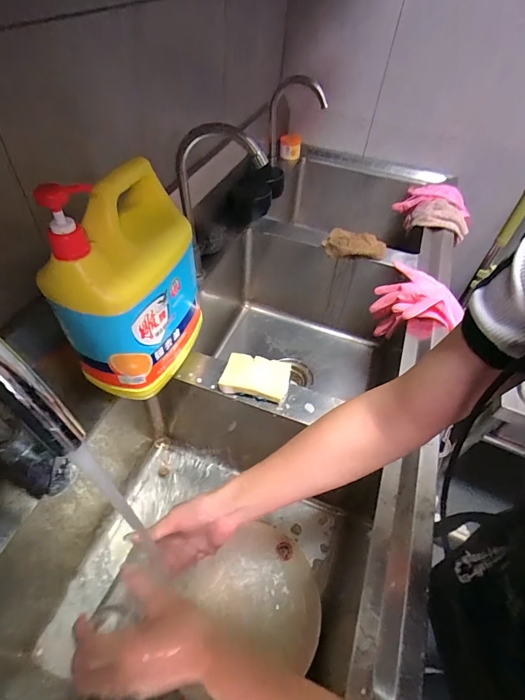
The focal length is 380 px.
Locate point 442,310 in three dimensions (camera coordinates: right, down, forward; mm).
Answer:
(346, -76, 737)

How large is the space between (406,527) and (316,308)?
2.189 ft

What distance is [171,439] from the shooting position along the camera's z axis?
0.819 metres

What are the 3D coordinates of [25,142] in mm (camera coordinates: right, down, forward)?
(-395, -346, 638)

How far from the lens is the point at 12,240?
1.488 feet

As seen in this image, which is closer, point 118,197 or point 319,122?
point 118,197

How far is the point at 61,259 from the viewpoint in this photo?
40.9 cm

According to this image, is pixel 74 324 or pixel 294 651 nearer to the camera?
pixel 74 324

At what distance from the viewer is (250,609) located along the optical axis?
1.995ft

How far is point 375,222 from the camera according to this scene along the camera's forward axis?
1.494 meters

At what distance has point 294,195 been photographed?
1331 mm

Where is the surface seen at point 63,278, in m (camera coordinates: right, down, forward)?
(-0.220, -0.079, 0.424)

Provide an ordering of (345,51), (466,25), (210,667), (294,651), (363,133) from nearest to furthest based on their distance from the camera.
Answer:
(210,667) < (294,651) < (466,25) < (345,51) < (363,133)

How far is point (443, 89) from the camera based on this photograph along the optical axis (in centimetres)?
106.8

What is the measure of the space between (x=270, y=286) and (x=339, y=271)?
0.857ft

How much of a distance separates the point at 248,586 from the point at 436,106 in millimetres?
1293

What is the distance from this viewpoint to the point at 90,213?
1.414ft

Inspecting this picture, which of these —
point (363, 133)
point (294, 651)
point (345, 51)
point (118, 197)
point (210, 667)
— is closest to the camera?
point (210, 667)

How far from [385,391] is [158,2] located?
700 millimetres

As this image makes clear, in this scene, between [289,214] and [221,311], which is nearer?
[221,311]

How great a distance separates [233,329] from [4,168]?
0.702 meters

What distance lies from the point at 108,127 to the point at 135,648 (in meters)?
0.914

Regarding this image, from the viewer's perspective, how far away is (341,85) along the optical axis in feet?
3.880
